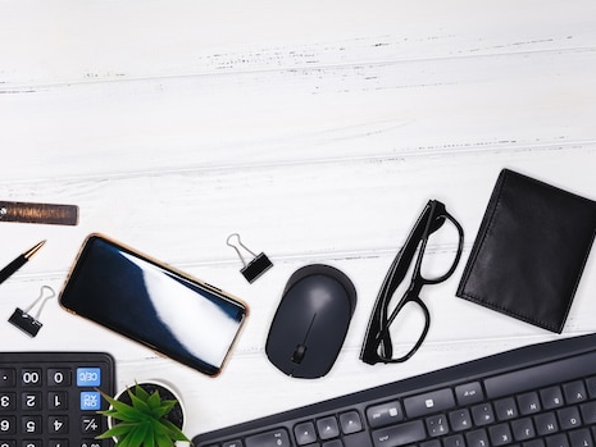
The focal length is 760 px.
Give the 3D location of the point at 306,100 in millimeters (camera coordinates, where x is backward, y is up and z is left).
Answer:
(-945, 153, -11)

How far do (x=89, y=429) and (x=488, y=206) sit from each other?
0.56 metres

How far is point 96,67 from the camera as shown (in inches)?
36.8

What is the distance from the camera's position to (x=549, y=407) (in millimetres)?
918

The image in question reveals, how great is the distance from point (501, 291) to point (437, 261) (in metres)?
0.09

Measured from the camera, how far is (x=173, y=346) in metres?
0.93

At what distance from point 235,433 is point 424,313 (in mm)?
276

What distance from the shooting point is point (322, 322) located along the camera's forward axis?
2.99 feet

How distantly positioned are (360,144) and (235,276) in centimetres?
23

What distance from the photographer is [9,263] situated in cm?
94

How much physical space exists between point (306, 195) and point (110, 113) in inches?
10.3

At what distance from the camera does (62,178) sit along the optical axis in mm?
940

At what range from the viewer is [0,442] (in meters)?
0.91

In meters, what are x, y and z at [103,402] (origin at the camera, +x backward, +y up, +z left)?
(-0.92, -0.22, 0.23)

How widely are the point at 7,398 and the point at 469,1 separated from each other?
2.43ft

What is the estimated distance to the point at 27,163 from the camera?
3.08 feet

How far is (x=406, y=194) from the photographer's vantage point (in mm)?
956

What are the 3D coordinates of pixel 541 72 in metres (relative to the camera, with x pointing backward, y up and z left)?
(-0.95, 0.19, -0.30)
